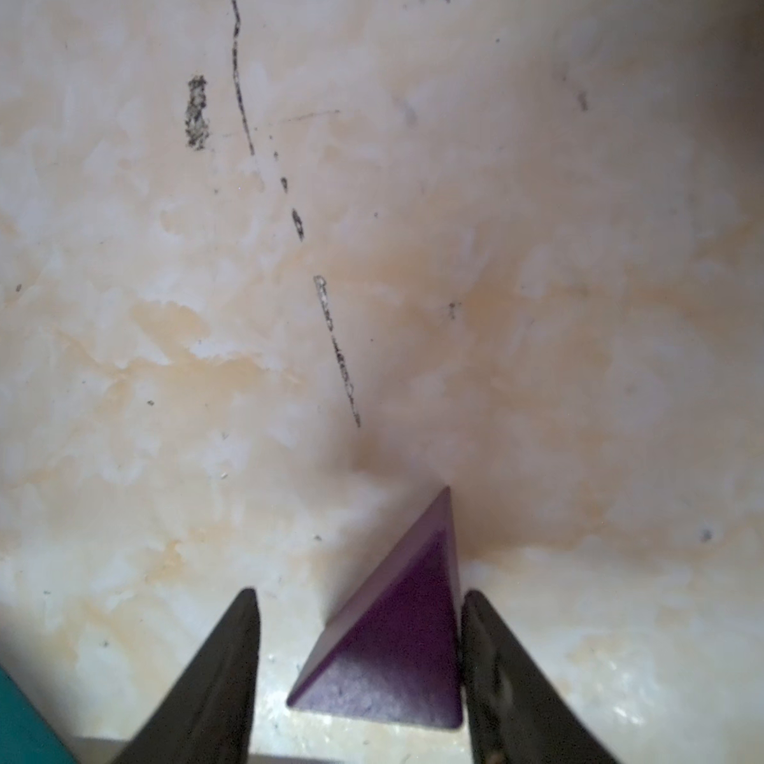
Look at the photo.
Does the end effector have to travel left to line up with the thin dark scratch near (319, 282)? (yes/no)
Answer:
Yes.
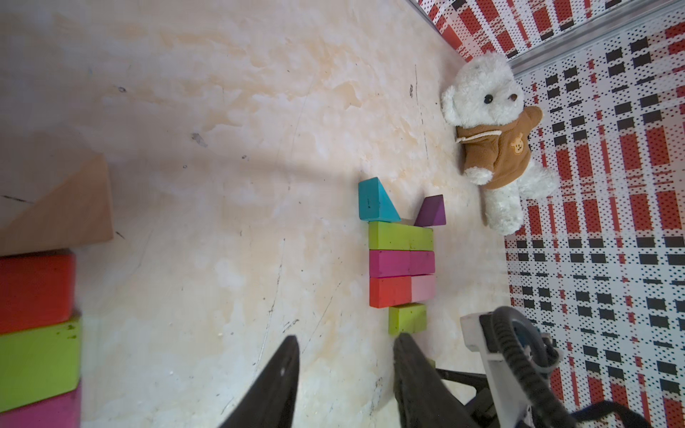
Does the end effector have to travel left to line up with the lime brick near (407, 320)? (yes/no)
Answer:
No.
